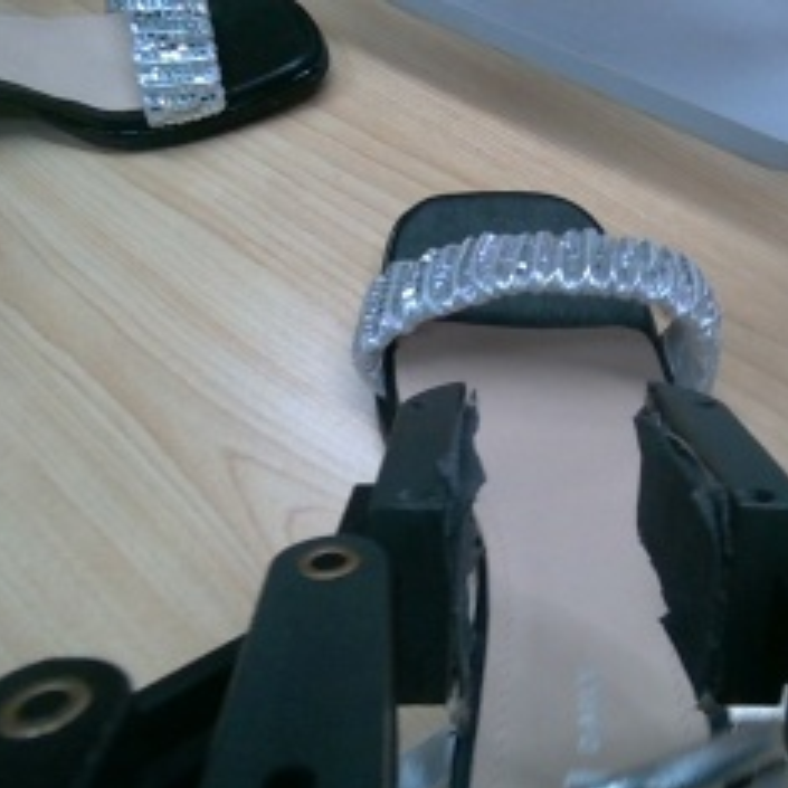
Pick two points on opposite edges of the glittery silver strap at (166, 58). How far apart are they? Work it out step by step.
Real size ≈ 2.9 cm
Edges: (137, 64), (216, 48)
Size in pixels = √((216 - 137)² + (64 - 48)²) = 81 px
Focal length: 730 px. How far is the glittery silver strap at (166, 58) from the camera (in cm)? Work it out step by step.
Distance from the camera = focal length × real size / size in pixels = 730 × 2.9 / 81 = 26.1 cm
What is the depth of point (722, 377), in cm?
22.2
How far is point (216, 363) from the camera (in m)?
0.235
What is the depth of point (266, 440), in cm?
21.9
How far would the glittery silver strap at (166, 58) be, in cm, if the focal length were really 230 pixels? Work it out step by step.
Distance from the camera = focal length × real size / size in pixels = 230 × 2.9 / 81 = 8.2 cm
